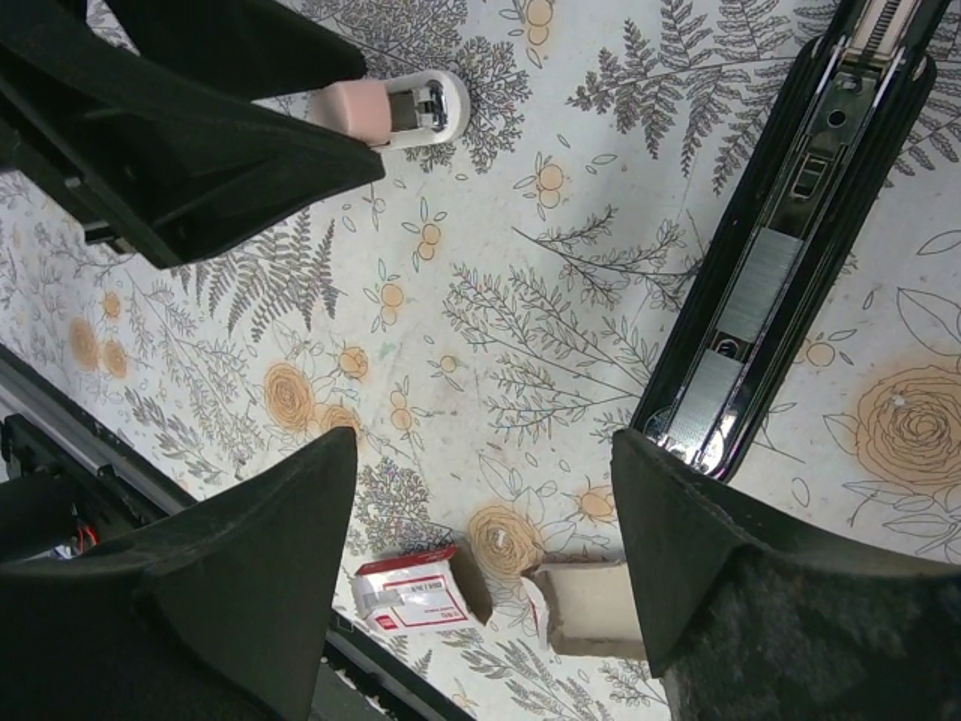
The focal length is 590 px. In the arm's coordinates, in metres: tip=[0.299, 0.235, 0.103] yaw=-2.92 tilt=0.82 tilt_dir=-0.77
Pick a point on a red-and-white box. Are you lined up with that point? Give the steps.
Red-and-white box: at (422, 592)
Where the gripper would land, going straight down: (611, 369)
Error right in the image ~ -0.082 m
Error up in the image ~ -0.116 m
Image right, in the arm's axes = (cos(yaw), sin(yaw)) = (cos(-2.92), sin(-2.92)) = (-0.976, -0.220)
Image up, in the arm's axes = (-sin(yaw), cos(yaw)) = (0.220, -0.976)
Move = error right * image right + error up * image up = -0.082 * (-0.976, -0.220) + (-0.116) * (0.220, -0.976) = (0.055, 0.131) m
Target = tip + move = (0.299, 0.235) + (0.055, 0.131) = (0.354, 0.366) m
Distance to move = sqrt(0.055**2 + 0.131**2) = 0.142 m
Lined up (within 0.02 m)? 0.142 >= 0.02, so no
